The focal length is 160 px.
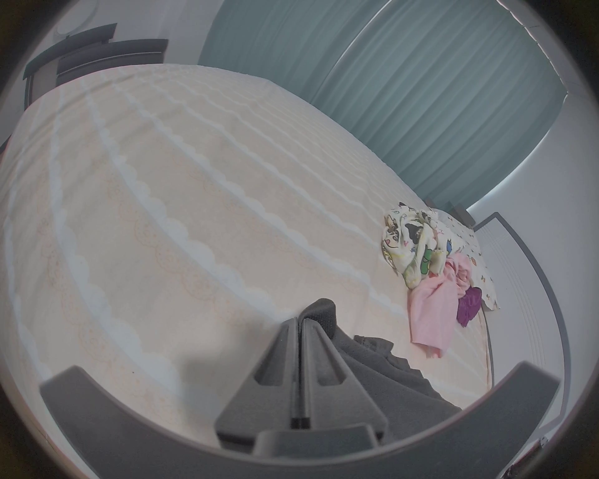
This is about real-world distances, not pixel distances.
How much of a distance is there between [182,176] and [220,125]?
0.15m

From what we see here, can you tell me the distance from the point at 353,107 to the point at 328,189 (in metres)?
1.32

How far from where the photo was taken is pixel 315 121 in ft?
1.90

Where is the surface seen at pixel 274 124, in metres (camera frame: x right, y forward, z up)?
(-0.057, 0.326, 0.268)

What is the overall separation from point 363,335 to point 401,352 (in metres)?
0.07

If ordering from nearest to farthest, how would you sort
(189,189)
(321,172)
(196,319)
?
(196,319) → (189,189) → (321,172)

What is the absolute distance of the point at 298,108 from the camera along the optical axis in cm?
59.7

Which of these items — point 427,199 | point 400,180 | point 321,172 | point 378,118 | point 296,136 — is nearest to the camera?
point 321,172

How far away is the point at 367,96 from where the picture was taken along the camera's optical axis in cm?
95.0

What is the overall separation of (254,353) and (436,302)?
254mm

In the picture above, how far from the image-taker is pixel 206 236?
0.393 ft

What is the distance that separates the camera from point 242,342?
0.09 m

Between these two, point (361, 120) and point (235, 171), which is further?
point (361, 120)

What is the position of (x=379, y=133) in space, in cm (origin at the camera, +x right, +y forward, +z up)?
(66.1, 109.7, 87.2)

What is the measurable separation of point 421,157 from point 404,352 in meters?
1.53

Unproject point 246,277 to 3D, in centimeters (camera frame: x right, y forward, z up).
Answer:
(-4.0, 12.0, -2.9)

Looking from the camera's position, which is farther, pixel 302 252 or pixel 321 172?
pixel 321 172

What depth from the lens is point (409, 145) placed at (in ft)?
3.45

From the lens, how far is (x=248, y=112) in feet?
0.99

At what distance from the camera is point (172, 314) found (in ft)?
0.26

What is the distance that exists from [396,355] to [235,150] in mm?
332

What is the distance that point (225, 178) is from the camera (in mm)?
163

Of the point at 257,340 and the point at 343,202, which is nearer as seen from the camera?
the point at 257,340
